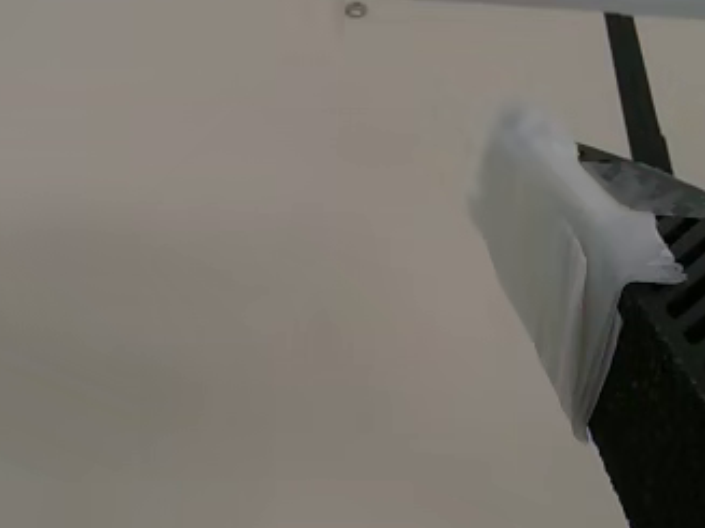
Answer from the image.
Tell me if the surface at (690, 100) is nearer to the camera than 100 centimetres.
yes
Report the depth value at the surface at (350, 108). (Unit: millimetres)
Approximately 480 millimetres.
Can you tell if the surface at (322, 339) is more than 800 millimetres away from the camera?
no
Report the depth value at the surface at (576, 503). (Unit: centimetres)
Looks like 34.9 centimetres.
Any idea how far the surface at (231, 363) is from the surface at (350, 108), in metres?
My estimate is 0.174 metres.
